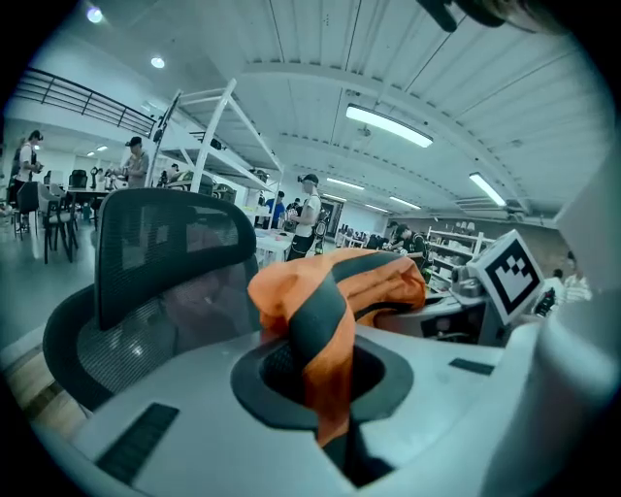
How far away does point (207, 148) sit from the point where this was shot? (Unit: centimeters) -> Roughly 73.4 cm.
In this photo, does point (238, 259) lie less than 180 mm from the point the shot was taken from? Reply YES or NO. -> NO.
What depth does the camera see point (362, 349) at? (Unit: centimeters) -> Roughly 7.3 cm.
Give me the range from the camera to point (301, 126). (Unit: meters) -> Roughly 2.514 m.
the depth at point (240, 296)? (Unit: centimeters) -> Roughly 42.5 cm.
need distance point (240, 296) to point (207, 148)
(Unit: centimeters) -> Roughly 99.5 cm.
